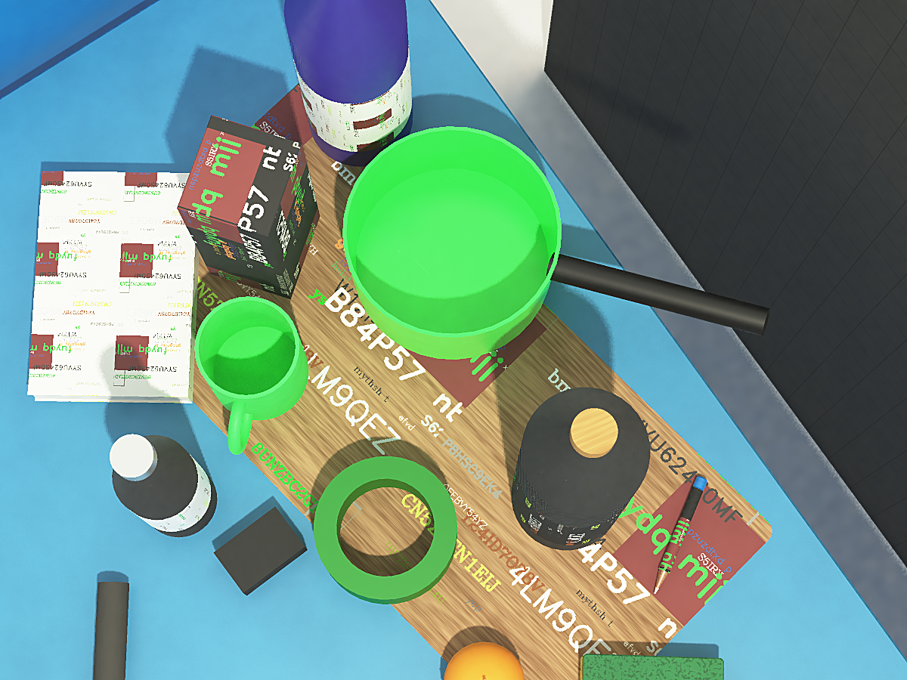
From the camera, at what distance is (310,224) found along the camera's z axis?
1515 millimetres

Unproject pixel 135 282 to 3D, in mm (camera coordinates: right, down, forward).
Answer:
(-257, -47, 1512)

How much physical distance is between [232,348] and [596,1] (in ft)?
2.609

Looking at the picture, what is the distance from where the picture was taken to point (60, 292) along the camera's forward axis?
151.0 centimetres

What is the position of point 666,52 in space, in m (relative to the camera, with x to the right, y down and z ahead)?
(0.229, -0.310, 2.014)

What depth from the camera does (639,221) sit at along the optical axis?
8.100 feet

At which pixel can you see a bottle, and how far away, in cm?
(162, 484), 133.1 cm

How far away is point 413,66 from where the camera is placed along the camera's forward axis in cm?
158.2

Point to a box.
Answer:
(250, 206)

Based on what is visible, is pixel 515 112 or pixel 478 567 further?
pixel 515 112

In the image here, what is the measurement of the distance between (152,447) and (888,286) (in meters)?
0.851

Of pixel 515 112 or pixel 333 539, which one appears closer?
pixel 333 539

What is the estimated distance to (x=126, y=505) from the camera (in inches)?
53.51

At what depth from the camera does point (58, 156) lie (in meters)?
1.564

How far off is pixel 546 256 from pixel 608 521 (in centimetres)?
27.5

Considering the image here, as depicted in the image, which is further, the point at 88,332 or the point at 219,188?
the point at 88,332

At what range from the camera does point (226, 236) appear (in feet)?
4.567

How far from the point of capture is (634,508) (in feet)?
4.923

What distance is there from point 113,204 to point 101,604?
12.77 inches
